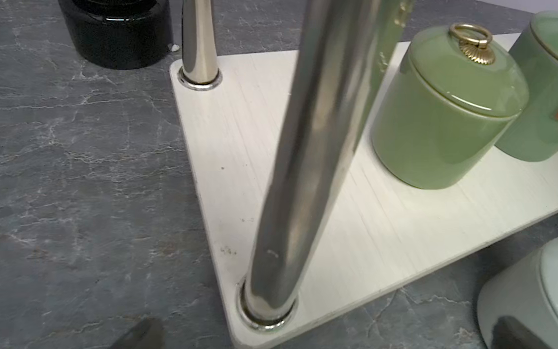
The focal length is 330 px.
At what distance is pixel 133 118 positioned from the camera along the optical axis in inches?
11.98

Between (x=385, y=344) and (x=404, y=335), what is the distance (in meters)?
0.016

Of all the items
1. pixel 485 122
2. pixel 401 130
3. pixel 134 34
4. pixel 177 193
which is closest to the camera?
pixel 485 122

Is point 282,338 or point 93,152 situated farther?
point 93,152

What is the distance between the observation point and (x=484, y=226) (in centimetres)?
21.3

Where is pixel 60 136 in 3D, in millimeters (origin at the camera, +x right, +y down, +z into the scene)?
(-169, -30, 286)

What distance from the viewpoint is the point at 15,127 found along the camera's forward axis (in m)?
0.286

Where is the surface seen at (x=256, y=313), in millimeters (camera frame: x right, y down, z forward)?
(-9, 57, 156)

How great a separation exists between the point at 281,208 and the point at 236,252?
102mm

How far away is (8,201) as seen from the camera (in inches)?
9.95

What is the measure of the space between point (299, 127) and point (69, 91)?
0.316m

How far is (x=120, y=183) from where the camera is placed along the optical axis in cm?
26.9

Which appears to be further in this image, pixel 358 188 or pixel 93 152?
pixel 93 152

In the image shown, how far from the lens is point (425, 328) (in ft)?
0.778

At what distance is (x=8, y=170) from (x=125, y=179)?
77 mm

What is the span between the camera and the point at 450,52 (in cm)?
17.1

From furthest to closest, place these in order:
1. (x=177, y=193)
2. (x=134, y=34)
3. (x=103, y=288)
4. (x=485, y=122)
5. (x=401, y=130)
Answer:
(x=134, y=34) > (x=177, y=193) > (x=103, y=288) > (x=401, y=130) > (x=485, y=122)

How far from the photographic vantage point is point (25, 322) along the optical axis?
216 millimetres

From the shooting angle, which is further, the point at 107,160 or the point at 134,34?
the point at 134,34

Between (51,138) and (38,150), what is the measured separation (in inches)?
0.50

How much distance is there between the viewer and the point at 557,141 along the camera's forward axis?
9.22 inches

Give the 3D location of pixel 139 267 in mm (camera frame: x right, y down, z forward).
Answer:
(-89, 56, 238)
